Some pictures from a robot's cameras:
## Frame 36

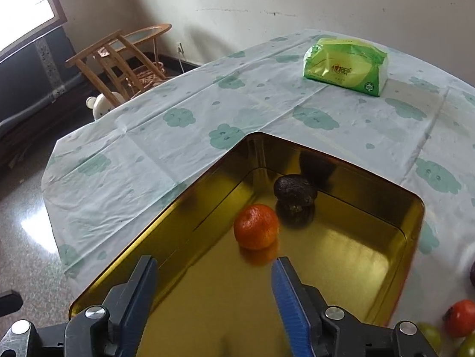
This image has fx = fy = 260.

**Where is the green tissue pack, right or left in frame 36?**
Right

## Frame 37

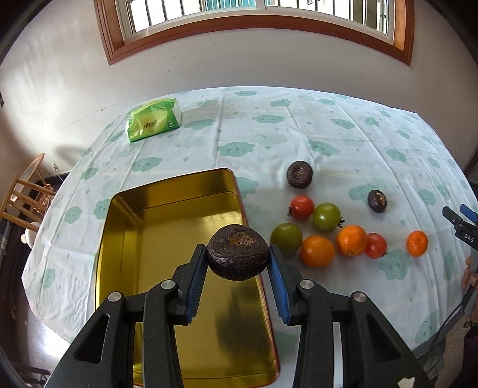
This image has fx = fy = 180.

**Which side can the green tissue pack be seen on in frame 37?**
Left

